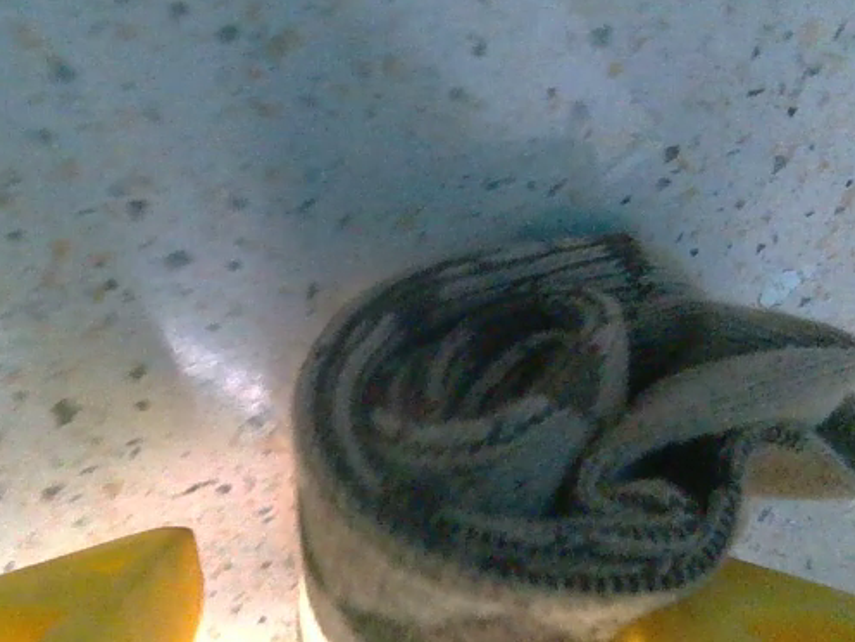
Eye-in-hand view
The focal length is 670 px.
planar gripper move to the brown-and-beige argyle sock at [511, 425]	1.2 centimetres right; 2.8 centimetres up
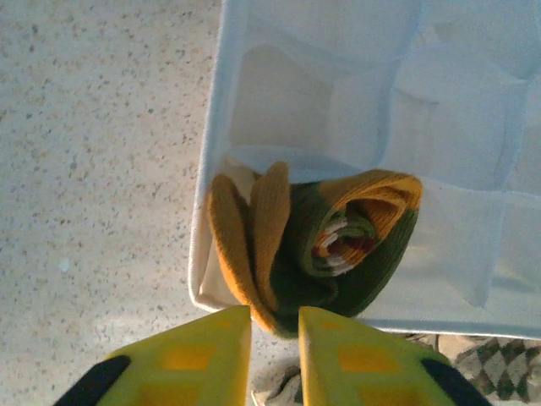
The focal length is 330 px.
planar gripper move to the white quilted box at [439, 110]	12.2 centimetres right; 2.3 centimetres up
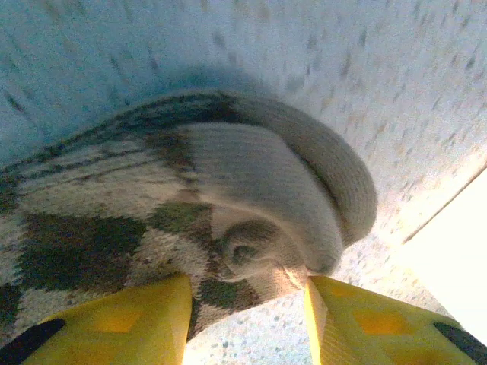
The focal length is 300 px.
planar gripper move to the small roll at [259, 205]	0.3 centimetres right; 3.3 centimetres up
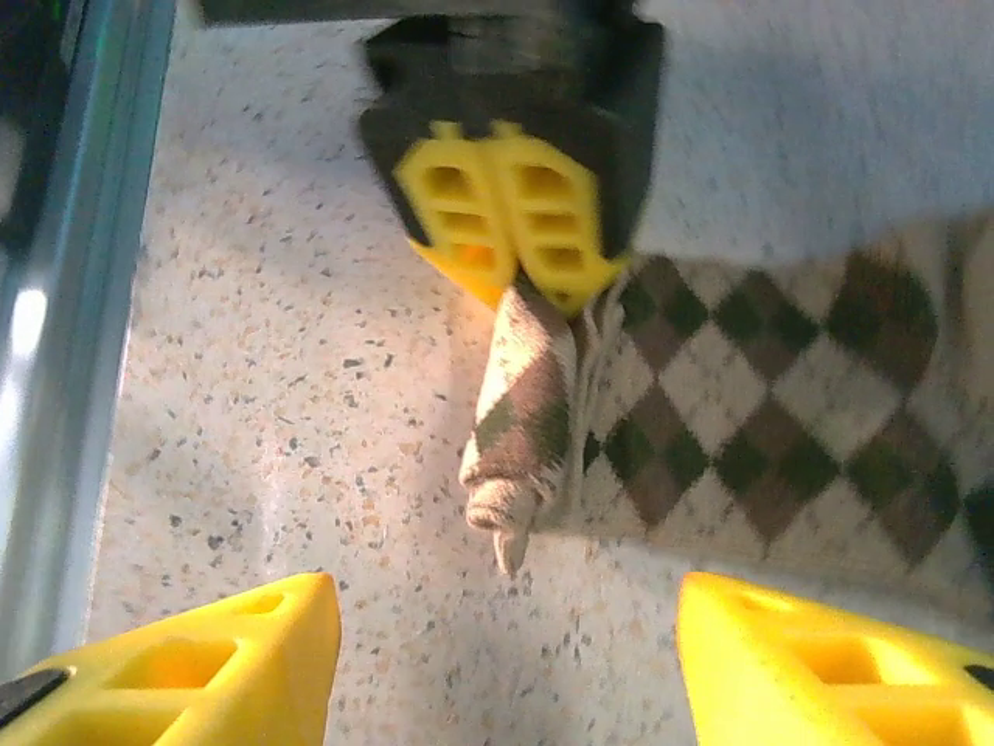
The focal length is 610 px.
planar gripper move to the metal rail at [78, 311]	13.1 centimetres left; 0.9 centimetres up
